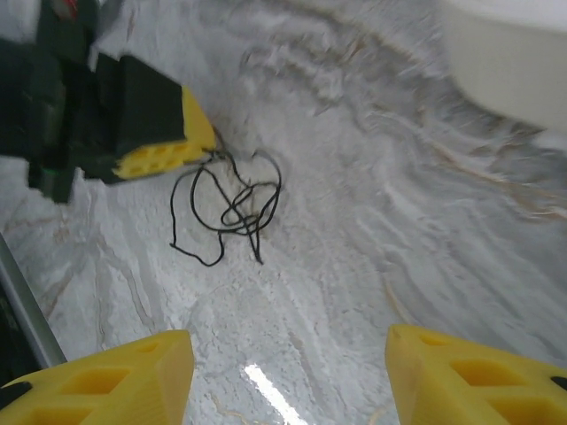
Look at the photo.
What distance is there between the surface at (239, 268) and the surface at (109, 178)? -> Roughly 9.3 centimetres
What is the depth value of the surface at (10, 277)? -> Roughly 32.4 centimetres
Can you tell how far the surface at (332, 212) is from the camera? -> Roughly 20.4 centimetres
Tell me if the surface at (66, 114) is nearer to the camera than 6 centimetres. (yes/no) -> No
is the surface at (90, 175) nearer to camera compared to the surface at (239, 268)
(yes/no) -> Yes
